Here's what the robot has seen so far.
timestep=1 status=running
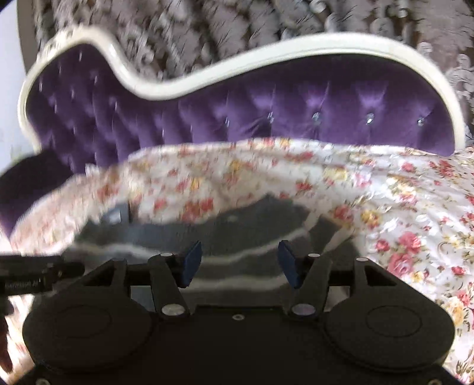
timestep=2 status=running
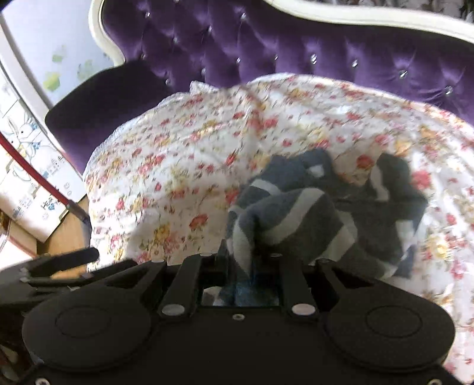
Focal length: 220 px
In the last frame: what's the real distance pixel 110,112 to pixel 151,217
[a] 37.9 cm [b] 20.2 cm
[a] 37.9 cm
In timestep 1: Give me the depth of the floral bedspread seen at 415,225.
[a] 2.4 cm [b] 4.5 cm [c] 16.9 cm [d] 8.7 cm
[c] 16.9 cm
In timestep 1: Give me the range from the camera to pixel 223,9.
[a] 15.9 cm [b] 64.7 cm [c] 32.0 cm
[c] 32.0 cm
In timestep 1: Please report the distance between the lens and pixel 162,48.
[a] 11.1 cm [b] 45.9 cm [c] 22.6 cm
[b] 45.9 cm
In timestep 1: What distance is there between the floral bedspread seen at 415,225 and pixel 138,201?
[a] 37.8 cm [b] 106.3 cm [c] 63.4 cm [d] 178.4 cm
[a] 37.8 cm
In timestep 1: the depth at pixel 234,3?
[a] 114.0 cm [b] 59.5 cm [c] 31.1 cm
[c] 31.1 cm
